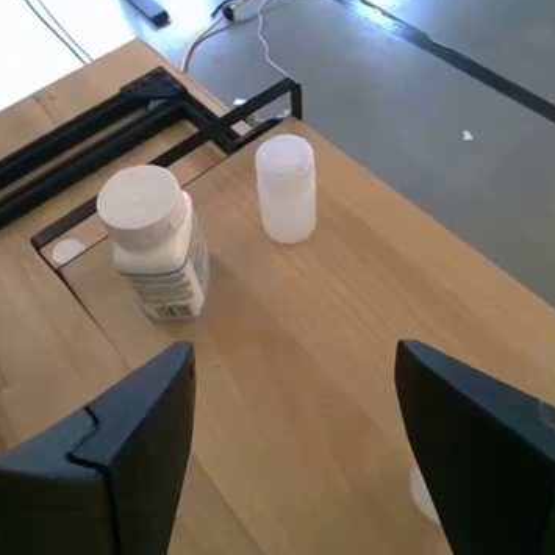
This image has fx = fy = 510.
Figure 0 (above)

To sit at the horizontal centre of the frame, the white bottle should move right.
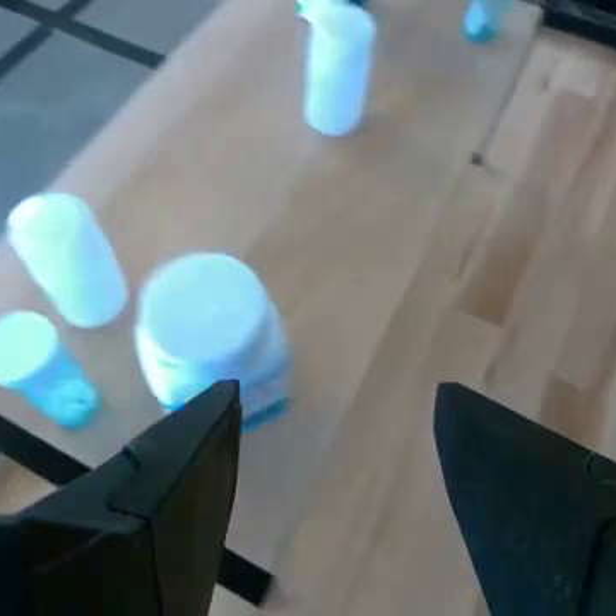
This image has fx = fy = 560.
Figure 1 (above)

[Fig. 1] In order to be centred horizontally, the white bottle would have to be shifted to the right.
